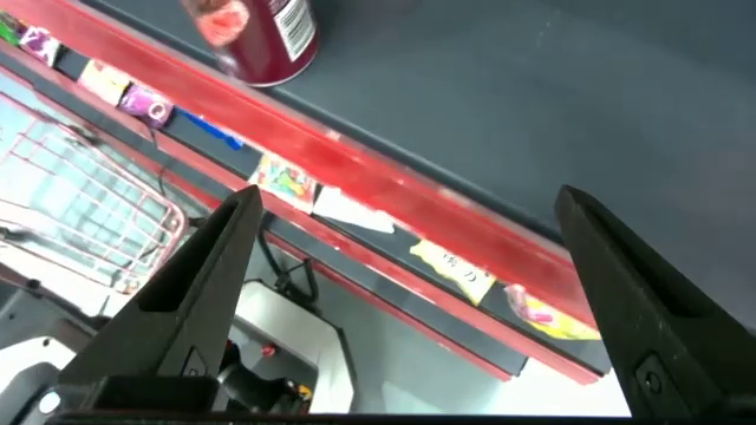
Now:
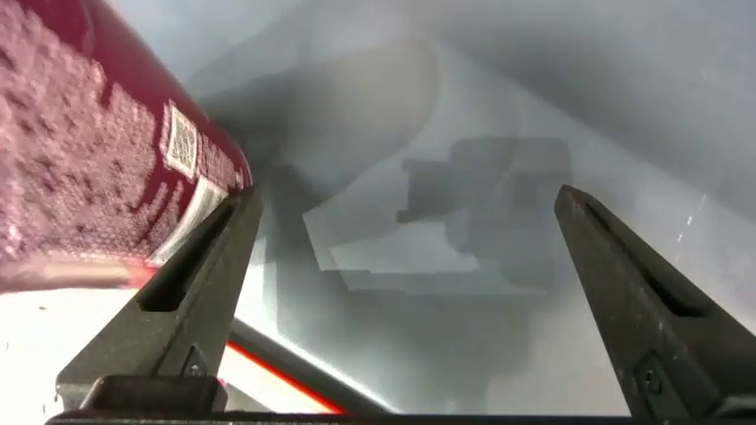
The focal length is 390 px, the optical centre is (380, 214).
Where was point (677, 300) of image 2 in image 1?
on the gripper
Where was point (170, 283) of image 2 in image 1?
on the gripper
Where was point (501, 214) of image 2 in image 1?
[426, 24]
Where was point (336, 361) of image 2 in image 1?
[323, 101]
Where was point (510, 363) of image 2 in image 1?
[430, 99]
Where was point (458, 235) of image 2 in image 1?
[399, 36]
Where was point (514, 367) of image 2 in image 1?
[432, 101]
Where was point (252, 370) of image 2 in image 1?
[275, 107]
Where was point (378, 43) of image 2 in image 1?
out of view
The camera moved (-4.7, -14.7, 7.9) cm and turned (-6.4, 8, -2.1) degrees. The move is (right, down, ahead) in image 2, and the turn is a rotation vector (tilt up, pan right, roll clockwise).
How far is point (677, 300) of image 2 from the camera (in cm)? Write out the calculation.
Same point in image 1: it moves with the camera, so can't triangulate
Depth ~ 8.1 cm
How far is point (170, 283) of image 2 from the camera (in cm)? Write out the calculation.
Same point in image 1: it moves with the camera, so can't triangulate
Depth ~ 8.4 cm
